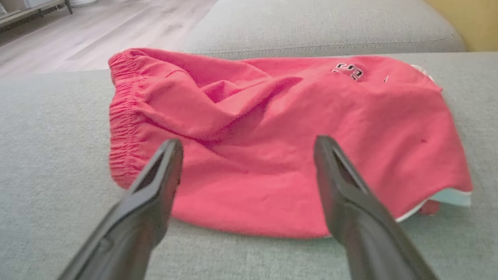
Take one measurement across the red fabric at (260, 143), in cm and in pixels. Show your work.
Physical span ~ 21.5 cm
Edges: (111, 139), (462, 150)
Span in pixels = sqrt((462 - 111)**2 + (150 - 139)**2) = 351 px
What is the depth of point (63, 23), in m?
2.588
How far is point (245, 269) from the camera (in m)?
0.180
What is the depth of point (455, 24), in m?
0.657
